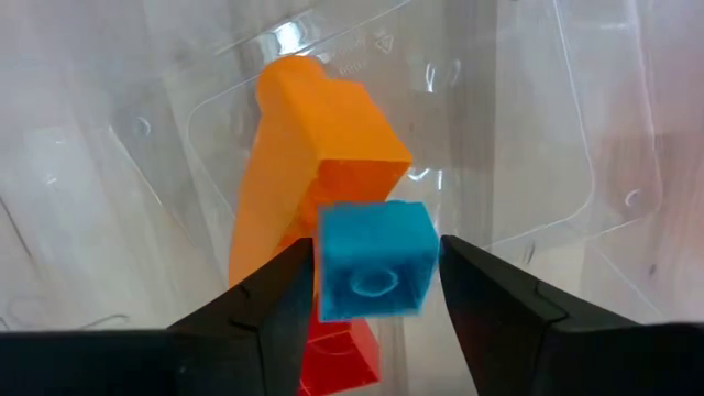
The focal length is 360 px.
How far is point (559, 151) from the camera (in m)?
0.150
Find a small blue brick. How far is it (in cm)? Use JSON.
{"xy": [376, 276], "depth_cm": 9.2}
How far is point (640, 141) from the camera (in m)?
0.148
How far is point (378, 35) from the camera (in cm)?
13.6
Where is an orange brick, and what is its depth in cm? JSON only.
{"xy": [320, 155], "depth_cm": 9.3}
